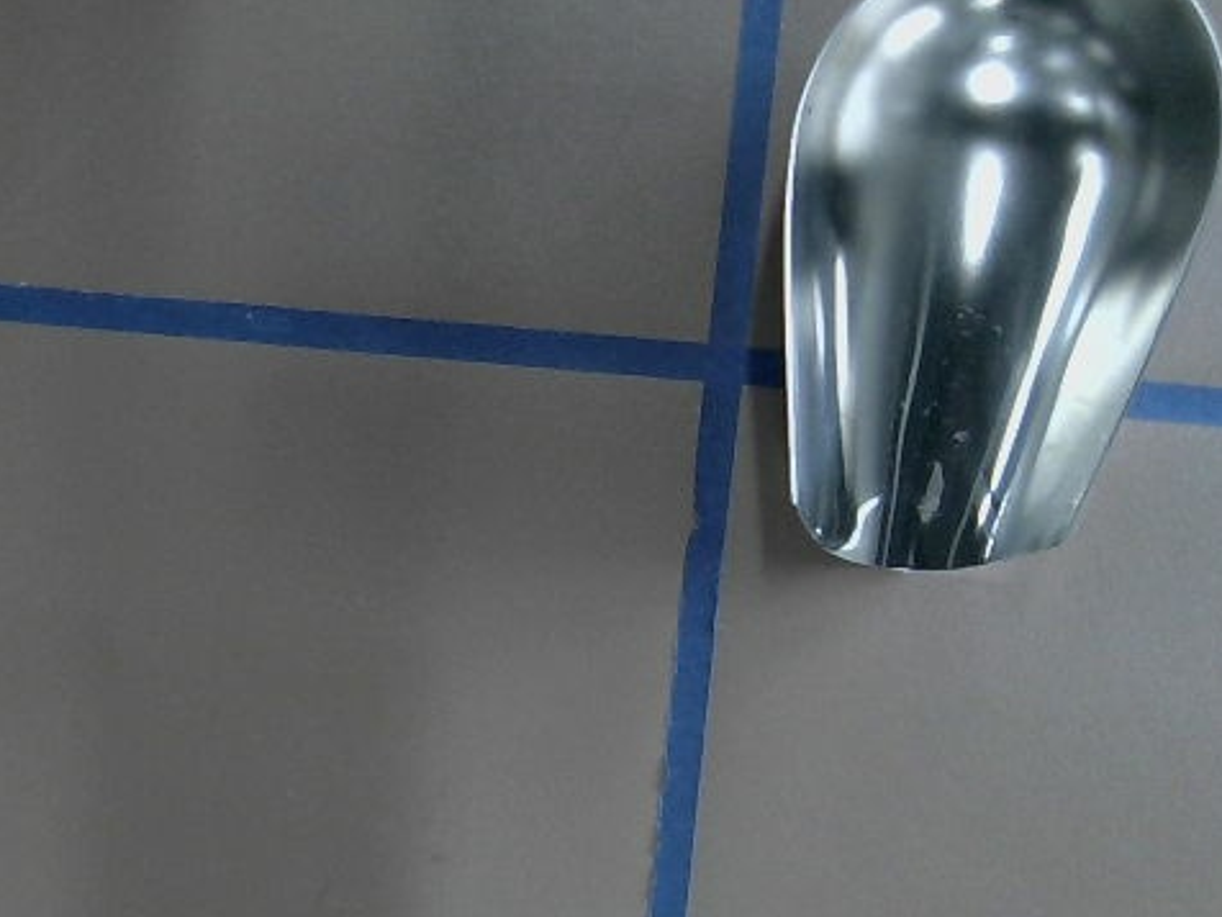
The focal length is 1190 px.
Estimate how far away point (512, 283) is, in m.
0.318
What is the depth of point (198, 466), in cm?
32.2
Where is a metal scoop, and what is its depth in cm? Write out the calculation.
Location: (1012, 139)
Endpoints: (786, 270), (1182, 270)
Apparent size = 1182 − 786 = 396 px
Real size ≈ 9.2 cm
Depth = focal length × real size / apparent size = 1190 × 9.2 / 396 = 27.6 cm
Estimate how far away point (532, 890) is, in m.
0.324
